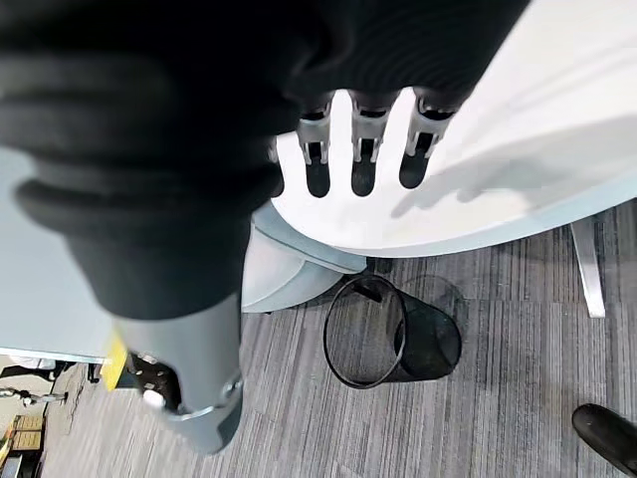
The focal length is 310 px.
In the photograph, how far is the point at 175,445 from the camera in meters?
1.606

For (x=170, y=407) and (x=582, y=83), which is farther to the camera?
(x=582, y=83)

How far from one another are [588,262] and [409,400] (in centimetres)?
48.4

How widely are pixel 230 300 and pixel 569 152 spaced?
0.186m

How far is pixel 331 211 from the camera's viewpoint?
0.971 feet

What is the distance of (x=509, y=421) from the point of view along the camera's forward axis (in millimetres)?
621

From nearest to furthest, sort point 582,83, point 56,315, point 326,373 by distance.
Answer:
point 582,83 < point 326,373 < point 56,315

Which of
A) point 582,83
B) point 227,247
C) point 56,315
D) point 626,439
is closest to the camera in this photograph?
point 227,247

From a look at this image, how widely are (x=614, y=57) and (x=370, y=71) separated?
0.185m

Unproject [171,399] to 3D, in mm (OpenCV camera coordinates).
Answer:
(-29, 32, 69)

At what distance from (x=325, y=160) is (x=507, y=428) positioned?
706 mm

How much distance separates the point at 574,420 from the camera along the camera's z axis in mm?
538

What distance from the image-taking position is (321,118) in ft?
0.461

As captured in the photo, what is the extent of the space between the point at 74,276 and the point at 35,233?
0.258m

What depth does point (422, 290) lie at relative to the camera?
33.25 inches

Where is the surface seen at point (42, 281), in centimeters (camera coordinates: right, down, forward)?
(-124.2, 14.0, 149.1)

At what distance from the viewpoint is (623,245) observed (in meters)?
0.570

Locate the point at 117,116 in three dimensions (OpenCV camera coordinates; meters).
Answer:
(-0.024, -0.018, 0.041)

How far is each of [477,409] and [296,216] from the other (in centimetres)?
62.3

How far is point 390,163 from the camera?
0.822 ft

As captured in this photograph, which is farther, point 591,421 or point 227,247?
point 591,421

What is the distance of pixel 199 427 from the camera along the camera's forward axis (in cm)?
7.6
